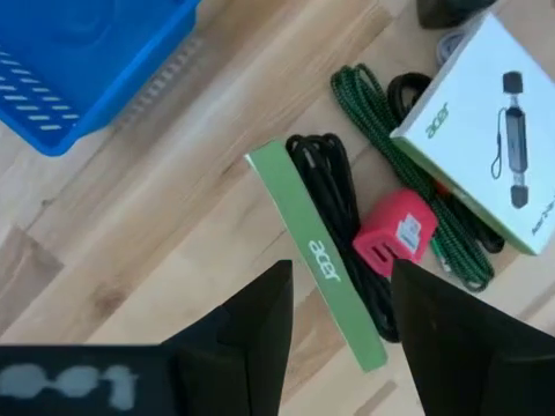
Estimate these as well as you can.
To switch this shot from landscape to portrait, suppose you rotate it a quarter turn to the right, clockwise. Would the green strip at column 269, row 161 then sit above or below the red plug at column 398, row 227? above
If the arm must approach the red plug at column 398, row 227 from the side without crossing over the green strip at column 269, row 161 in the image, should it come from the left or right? right
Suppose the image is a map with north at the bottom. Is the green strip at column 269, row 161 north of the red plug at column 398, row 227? no
